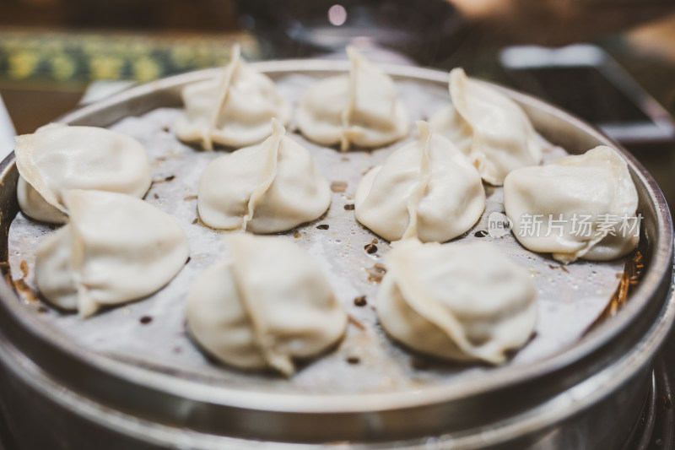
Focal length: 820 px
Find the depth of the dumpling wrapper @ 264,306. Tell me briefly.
28.0 centimetres.

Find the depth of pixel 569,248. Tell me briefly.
33.5 centimetres.

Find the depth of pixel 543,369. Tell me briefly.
26.0 centimetres.

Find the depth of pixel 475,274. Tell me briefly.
28.9 centimetres.

